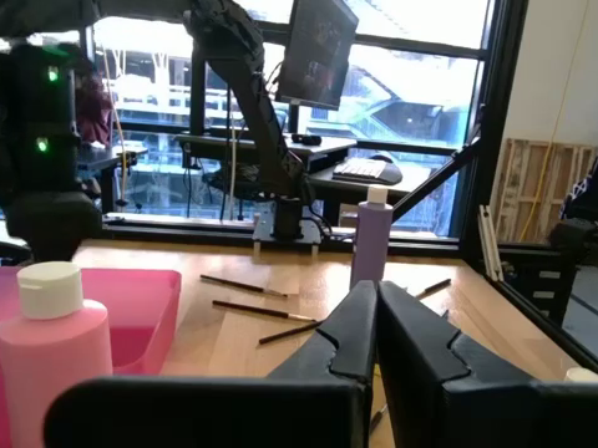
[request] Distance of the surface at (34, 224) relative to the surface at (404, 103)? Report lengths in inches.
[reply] Looks like 129.4 inches.
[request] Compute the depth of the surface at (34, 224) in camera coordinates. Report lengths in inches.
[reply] About 13.3 inches.
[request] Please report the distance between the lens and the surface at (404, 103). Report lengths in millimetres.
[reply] Depth: 3276 millimetres.
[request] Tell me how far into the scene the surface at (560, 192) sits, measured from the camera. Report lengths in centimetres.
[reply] Around 317.9 centimetres.
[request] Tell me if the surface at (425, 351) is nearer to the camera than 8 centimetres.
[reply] Yes
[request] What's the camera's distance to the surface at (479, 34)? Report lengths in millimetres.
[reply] 3122 millimetres from the camera.
